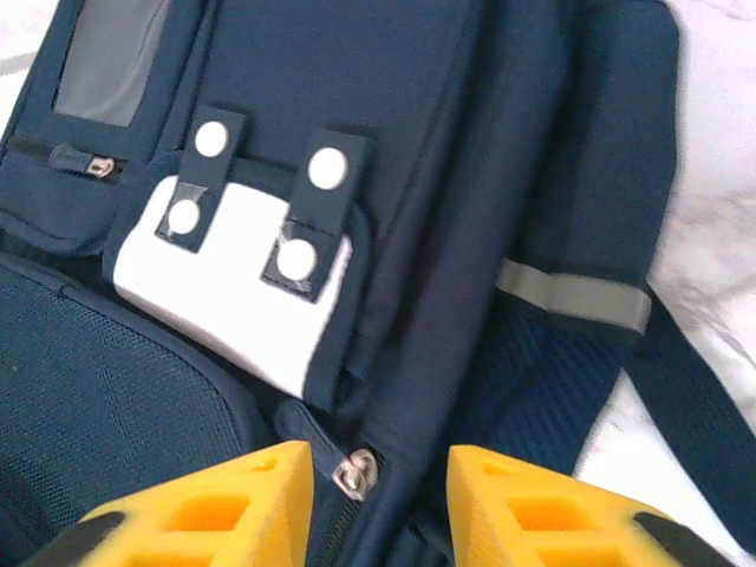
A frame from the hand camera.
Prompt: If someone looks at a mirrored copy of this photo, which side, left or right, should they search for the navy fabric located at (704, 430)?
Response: Left

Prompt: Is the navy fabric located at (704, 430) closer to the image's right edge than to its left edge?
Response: Yes

